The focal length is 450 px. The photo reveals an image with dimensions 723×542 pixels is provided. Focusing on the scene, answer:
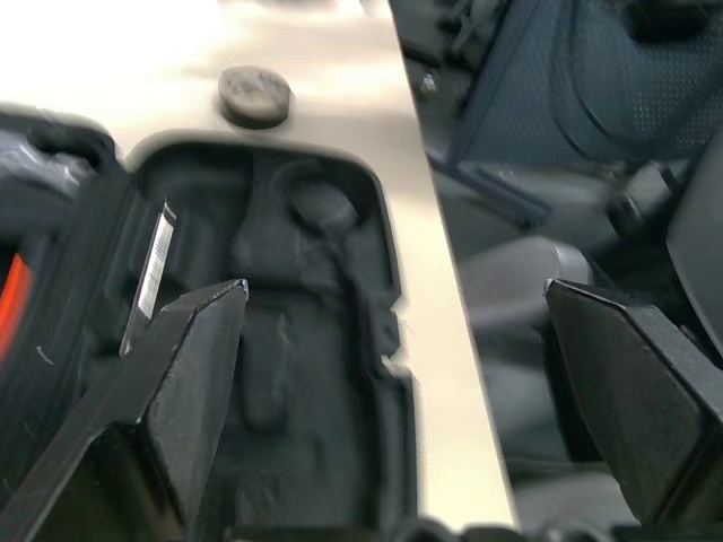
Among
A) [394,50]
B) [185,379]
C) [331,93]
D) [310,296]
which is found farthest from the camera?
[394,50]

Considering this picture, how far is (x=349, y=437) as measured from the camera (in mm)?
198

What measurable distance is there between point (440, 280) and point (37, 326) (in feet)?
0.655

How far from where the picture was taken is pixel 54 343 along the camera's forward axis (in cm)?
17.6

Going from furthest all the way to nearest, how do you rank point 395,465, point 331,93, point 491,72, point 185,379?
1. point 491,72
2. point 331,93
3. point 395,465
4. point 185,379

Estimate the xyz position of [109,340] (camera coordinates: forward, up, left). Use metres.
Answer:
(0.188, -0.029, 0.107)

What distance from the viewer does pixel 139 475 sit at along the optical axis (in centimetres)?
6.0

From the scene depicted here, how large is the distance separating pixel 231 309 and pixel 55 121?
22.8cm

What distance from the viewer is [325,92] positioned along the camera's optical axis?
0.352 metres

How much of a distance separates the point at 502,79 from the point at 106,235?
1055 mm

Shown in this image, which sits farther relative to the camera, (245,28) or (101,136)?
(245,28)

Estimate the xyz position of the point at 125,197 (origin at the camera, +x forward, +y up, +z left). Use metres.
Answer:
(0.226, 0.038, 0.120)

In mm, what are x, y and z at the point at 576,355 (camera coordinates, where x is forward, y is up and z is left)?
(91, -17, -44)

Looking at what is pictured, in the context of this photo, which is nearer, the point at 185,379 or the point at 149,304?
the point at 185,379

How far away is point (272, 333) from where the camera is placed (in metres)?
0.201

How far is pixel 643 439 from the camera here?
70 millimetres

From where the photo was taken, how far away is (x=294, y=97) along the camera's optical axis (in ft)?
1.113

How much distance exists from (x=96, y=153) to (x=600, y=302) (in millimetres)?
260

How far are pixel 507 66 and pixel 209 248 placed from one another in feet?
3.316

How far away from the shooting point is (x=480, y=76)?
3.469ft

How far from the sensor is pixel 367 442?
0.192 metres

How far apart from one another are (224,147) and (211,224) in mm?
55

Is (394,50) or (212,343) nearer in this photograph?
(212,343)
